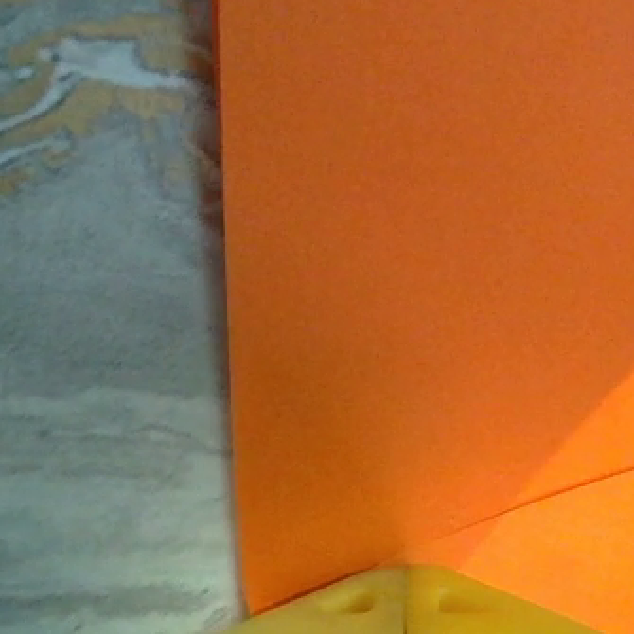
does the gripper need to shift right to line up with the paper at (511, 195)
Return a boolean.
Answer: true
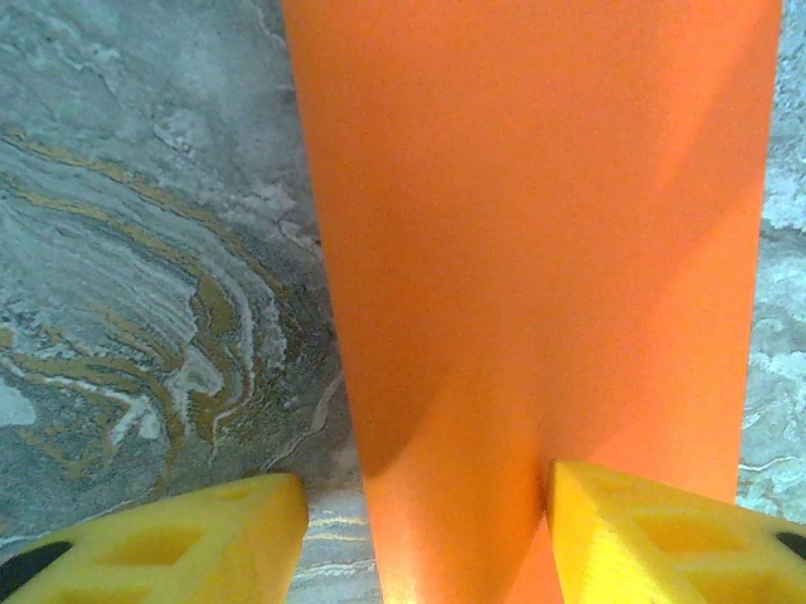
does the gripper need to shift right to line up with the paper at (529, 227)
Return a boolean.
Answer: true
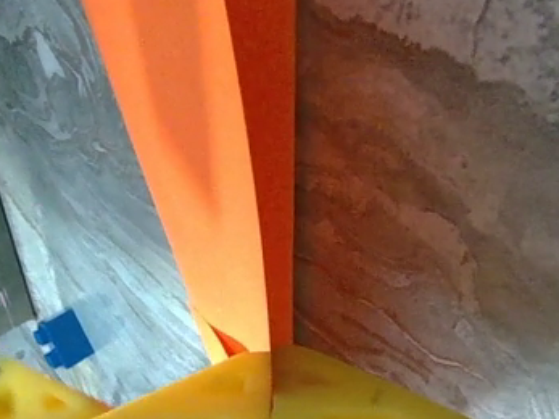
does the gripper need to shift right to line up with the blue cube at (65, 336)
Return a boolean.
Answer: false
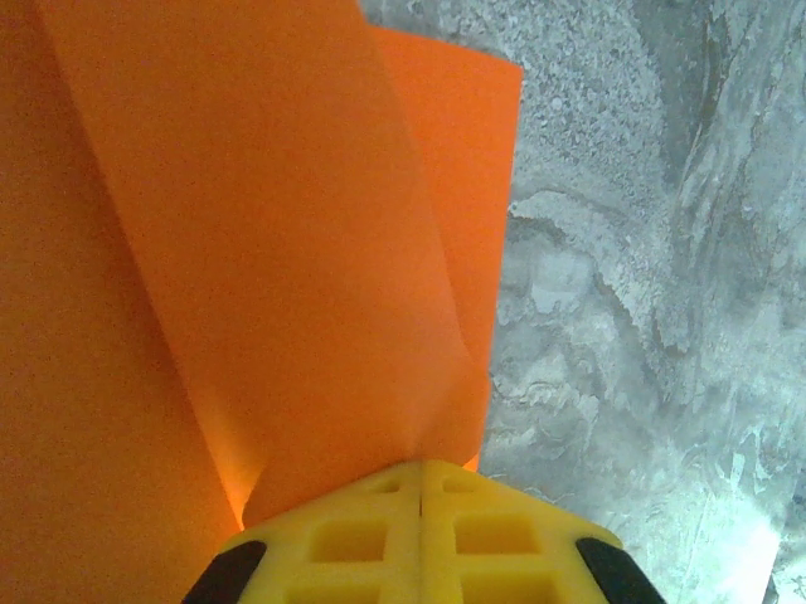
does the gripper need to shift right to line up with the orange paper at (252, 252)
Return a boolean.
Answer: false
